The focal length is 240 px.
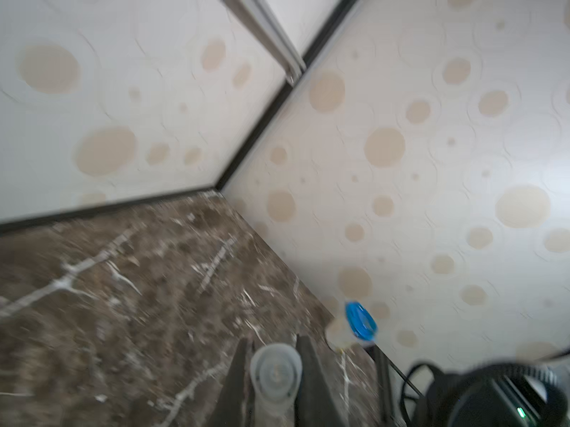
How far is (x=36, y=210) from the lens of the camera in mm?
361

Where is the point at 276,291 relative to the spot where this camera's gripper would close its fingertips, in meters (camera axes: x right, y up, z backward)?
(-0.020, -0.142, -0.534)

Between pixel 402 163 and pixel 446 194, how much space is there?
0.450 feet

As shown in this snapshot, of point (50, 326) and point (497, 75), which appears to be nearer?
point (50, 326)

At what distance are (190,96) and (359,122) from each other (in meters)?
0.462

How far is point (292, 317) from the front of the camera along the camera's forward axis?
0.602 meters

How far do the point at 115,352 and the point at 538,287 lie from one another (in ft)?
3.096

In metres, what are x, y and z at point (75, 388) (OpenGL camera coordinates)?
(-0.234, -0.183, -0.255)

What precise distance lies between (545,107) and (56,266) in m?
1.001

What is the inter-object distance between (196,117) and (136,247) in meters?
0.286

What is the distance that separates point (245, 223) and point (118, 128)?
0.434 meters

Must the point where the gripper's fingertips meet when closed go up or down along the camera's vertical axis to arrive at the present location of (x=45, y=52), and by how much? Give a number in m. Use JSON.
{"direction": "up", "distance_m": 0.217}

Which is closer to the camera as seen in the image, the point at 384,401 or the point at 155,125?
the point at 155,125

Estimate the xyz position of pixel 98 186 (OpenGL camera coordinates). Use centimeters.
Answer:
(-35.4, 4.8, -43.5)

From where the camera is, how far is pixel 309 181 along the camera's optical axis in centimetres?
77.0

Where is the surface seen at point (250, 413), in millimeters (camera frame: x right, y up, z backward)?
(-9, -48, -61)

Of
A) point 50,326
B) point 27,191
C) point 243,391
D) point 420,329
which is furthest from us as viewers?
point 420,329

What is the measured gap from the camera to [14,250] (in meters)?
0.299

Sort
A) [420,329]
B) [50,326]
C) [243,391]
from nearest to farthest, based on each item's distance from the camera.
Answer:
[243,391], [50,326], [420,329]

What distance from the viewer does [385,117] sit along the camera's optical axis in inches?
26.61

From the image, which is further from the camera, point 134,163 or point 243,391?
point 134,163

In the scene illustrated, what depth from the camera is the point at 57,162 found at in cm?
34.4

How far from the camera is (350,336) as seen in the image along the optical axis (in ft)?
1.947

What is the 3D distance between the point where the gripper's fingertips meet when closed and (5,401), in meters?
0.314

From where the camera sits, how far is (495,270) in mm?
672

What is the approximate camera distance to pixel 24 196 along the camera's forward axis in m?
0.337

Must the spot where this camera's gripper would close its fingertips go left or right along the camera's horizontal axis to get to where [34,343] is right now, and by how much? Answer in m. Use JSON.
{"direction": "left", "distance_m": 0.278}
